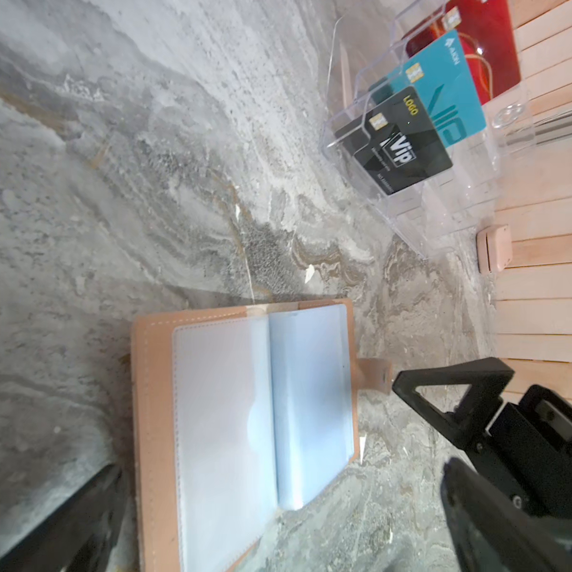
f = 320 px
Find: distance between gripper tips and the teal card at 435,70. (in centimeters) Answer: ~22.7 centimeters
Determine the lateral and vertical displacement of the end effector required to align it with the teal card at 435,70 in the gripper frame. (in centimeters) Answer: 9.4 centimeters to the right, 11.4 centimeters up
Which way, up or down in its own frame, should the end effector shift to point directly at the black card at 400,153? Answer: up
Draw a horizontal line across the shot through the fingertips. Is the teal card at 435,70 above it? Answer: yes
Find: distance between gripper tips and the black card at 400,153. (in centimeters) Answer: ~21.7 centimeters
